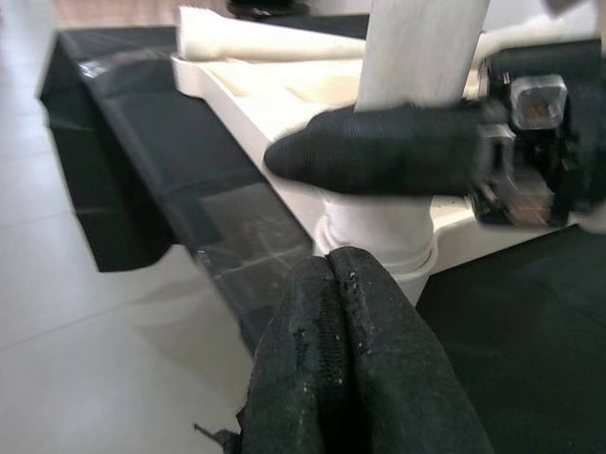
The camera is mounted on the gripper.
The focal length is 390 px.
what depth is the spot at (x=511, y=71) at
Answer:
Roughly 4.1 in from the viewpoint.
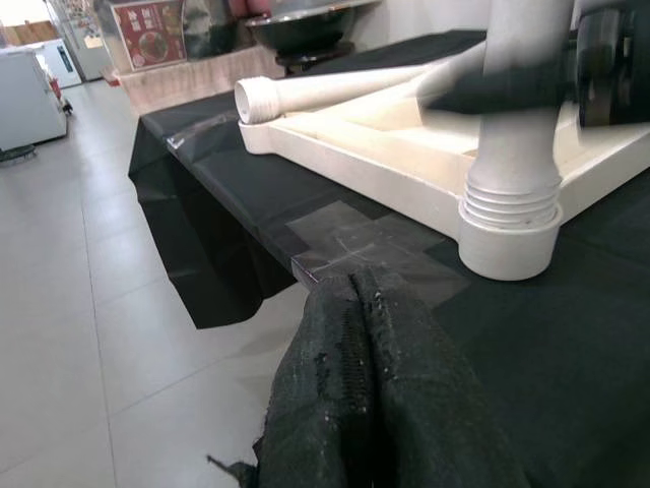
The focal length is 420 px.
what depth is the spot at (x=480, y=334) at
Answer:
Roughly 7.5 in from the viewpoint.
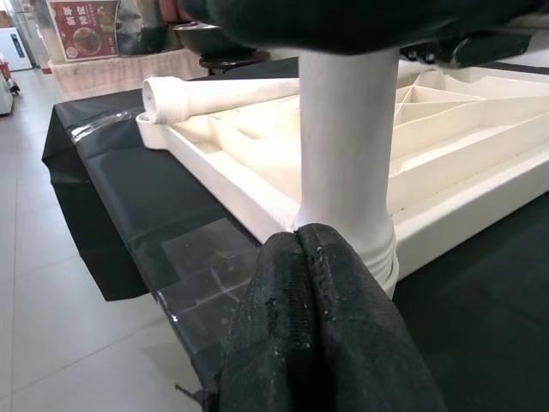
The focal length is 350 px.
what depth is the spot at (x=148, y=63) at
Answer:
Roughly 30.6 in from the viewpoint.
